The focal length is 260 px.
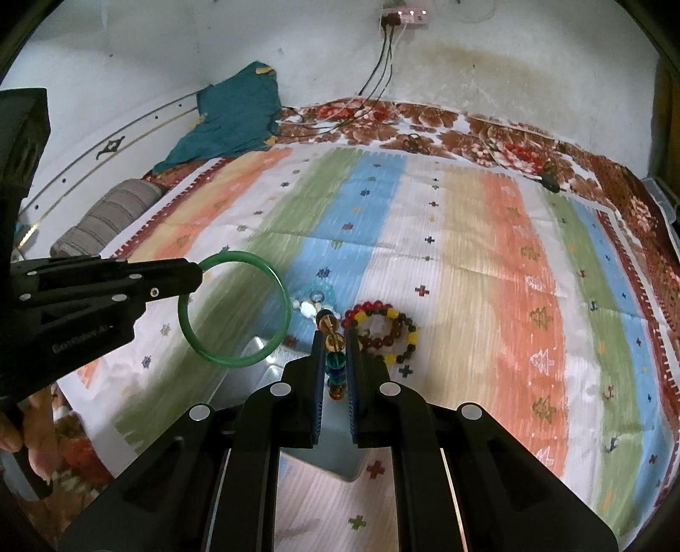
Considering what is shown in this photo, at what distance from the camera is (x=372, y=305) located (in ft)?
1.095

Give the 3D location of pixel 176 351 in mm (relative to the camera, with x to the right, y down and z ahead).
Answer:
(-220, 101, 293)

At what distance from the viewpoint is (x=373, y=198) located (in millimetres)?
502

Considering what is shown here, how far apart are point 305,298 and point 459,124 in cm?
78.6

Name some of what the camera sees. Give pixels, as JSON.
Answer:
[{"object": "multicoloured bead bracelet", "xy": [333, 360]}]

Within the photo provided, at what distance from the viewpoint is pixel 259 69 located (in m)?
0.811

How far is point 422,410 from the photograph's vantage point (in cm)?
6.5

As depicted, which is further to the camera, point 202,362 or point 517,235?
point 517,235

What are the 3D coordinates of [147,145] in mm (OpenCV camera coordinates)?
(-792, -545, 759)

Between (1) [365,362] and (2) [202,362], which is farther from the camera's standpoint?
(2) [202,362]

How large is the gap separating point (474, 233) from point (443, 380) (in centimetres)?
27.4

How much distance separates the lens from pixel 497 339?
281 millimetres

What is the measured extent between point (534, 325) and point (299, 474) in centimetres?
34.3

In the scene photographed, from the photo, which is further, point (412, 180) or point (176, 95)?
point (176, 95)

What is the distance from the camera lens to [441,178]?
54.9cm

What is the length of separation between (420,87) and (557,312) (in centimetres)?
86.4

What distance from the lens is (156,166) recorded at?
72.4 cm

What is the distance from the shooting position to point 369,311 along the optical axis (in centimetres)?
32.7
